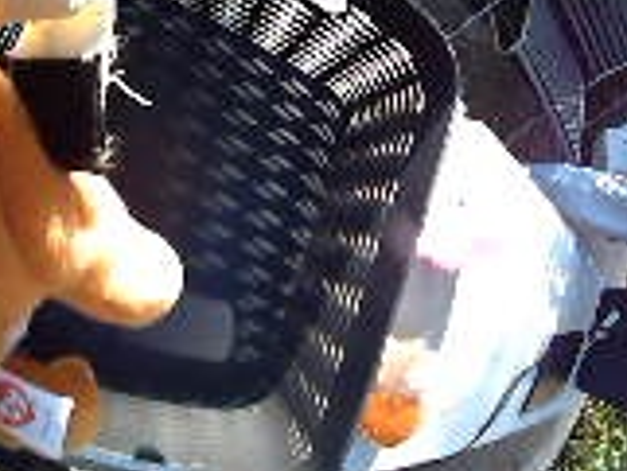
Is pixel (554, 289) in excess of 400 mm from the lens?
Yes
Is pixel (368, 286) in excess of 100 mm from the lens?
Yes
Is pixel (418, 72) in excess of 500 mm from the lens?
No
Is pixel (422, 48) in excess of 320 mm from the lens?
No
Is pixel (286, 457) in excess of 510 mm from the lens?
No
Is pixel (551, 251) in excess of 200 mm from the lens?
Yes
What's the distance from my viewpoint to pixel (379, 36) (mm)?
189 mm
